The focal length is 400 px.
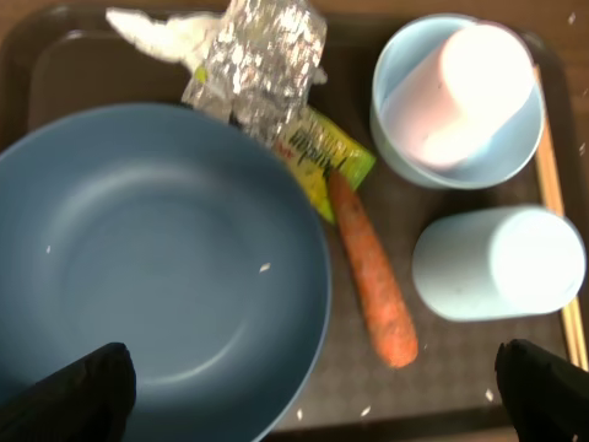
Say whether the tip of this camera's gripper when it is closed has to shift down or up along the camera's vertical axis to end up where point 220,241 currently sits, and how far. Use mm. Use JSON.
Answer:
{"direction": "up", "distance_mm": 21}

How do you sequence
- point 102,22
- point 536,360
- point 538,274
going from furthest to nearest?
point 102,22, point 538,274, point 536,360

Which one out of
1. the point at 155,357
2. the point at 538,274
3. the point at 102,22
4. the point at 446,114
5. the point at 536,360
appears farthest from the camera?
the point at 102,22

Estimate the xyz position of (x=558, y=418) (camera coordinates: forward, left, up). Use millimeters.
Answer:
(65, -45, -34)

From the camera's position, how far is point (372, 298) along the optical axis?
24.8 centimetres

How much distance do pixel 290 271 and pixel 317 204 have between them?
0.053 metres

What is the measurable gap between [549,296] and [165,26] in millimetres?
286

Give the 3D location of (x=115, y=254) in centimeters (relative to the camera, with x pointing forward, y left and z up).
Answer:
(25.8, 11.3, -2.1)

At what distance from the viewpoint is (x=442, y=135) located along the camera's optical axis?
0.805 feet

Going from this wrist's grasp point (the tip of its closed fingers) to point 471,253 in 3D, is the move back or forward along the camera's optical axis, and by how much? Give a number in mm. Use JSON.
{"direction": "forward", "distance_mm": 120}

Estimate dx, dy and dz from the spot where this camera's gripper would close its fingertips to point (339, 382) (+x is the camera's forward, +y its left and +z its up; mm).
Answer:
(166, -26, -73)

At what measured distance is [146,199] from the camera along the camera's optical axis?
0.266 metres

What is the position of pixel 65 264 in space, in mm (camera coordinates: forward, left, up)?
(253, 142, -27)

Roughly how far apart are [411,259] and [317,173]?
91 mm

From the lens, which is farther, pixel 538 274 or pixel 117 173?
pixel 117 173

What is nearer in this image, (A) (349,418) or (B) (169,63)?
(A) (349,418)

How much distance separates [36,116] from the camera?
26.9 cm

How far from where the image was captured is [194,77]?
24.6 centimetres

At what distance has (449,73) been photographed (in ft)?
0.693

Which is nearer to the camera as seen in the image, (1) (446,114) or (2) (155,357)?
(1) (446,114)

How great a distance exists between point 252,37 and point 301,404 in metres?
0.232

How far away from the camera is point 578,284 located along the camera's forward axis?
0.199 meters

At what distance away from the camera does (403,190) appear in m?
0.289

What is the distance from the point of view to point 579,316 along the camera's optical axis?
0.283 m

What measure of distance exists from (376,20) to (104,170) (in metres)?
0.230

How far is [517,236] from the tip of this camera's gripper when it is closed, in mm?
155

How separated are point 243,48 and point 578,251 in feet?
0.727
